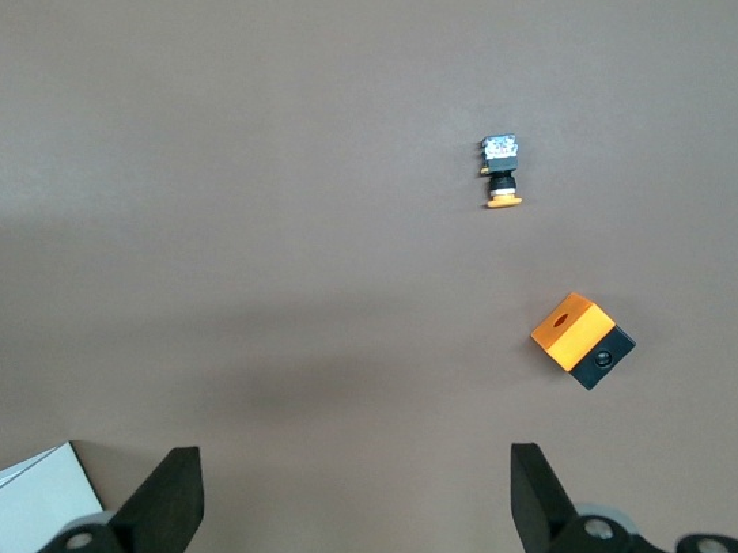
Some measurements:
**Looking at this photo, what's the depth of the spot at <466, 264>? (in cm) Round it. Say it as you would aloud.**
Sixty-one centimetres.

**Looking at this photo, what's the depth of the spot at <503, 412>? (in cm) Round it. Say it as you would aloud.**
Sixty-four centimetres.

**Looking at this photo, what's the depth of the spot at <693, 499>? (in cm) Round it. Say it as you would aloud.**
Sixty-three centimetres.

